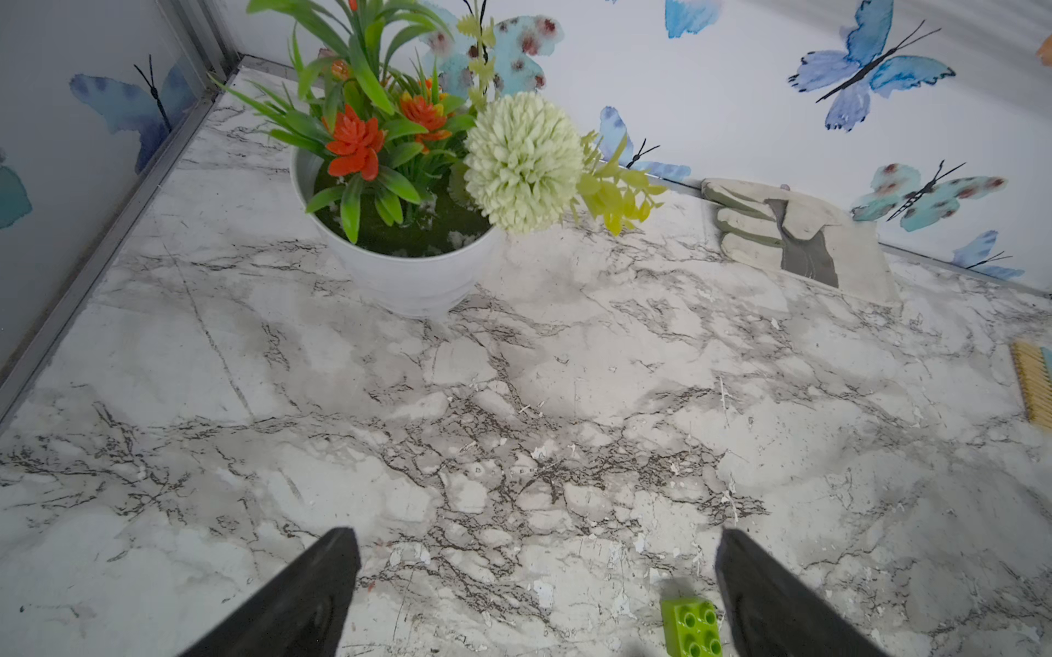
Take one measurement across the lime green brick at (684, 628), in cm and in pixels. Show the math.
Real size ≈ 3.6 cm
Opposite edges: (664, 632), (717, 624)
Size in the image = √((717 - 664)² + (632 - 624)²) = 54 px
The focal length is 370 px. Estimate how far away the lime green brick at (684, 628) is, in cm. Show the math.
Depth = focal length × real size / size in the image = 370 × 3.6 / 54 = 24.7 cm
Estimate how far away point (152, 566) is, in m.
0.22
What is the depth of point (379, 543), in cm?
25.1
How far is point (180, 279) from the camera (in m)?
0.29
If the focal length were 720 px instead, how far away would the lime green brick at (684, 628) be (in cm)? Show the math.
Depth = focal length × real size / size in the image = 720 × 3.6 / 54 = 48.0 cm
